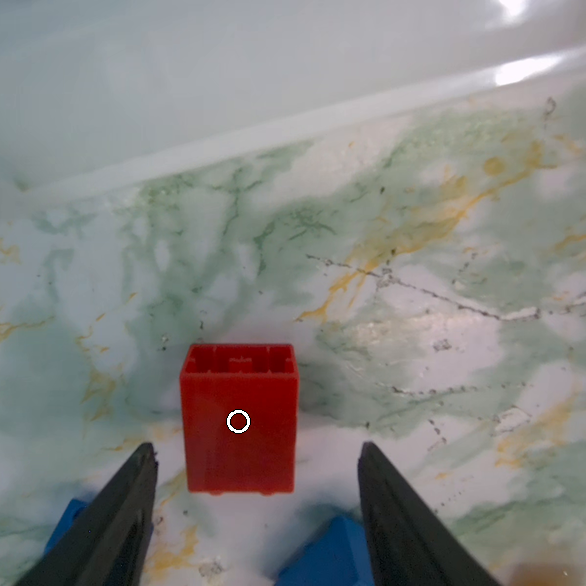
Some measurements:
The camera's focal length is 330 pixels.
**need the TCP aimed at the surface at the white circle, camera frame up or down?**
Up.

